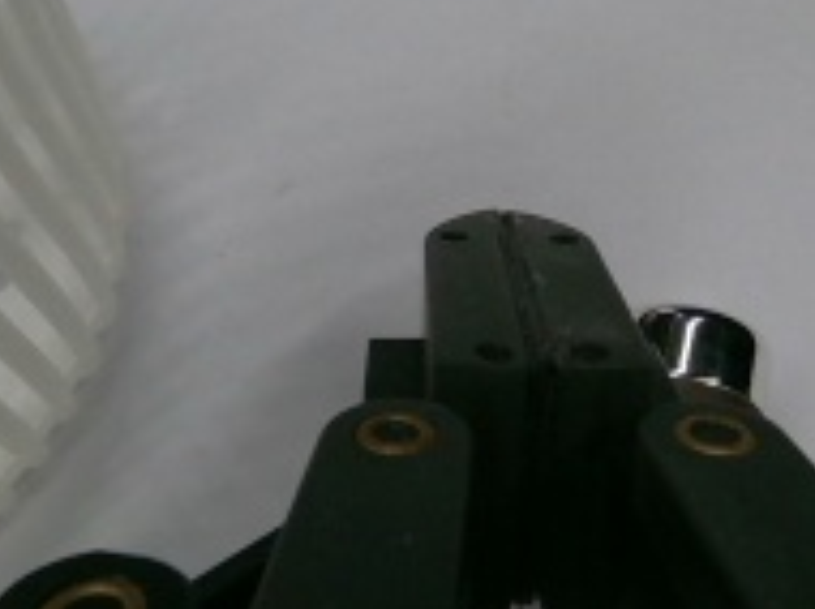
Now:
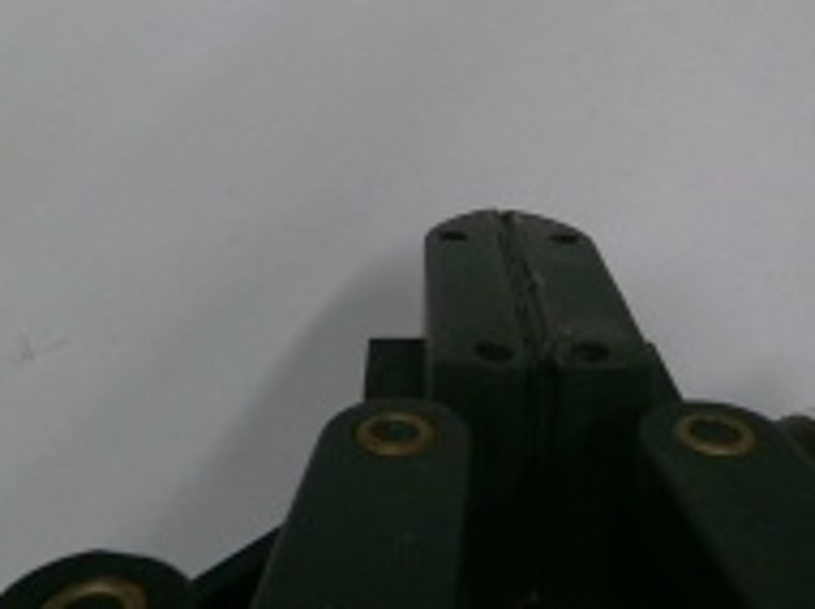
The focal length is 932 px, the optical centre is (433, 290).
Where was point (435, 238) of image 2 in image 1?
on the gripper
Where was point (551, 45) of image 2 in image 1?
out of view
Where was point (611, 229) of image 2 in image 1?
out of view
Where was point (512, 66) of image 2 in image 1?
out of view
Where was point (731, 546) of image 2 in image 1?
on the gripper
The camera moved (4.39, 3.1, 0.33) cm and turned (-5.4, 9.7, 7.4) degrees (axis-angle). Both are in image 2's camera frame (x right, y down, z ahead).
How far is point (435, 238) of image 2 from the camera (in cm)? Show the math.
Match in image 1: it moves with the camera, so can't triangulate
Depth ≈ 10.9 cm
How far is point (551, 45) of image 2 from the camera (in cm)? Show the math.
Match in image 1: out of view, so can't triangulate
Depth ≈ 12.8 cm
